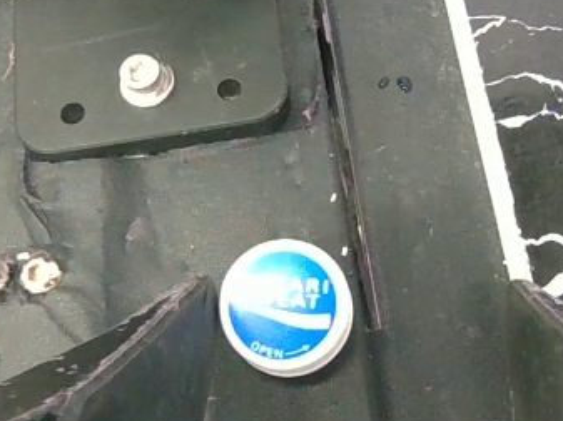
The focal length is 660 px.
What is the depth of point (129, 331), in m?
0.112
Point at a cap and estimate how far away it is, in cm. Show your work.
Pixel: (284, 291)
Edges: (285, 239), (285, 376)
Size in the image = 376 - 239 = 137 px
Real size ~ 3.0 cm
Distance = focal length * real size / size in the image = 660 * 3.0 / 137 = 14.5 cm
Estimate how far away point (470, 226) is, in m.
0.171
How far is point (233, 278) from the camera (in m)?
0.147
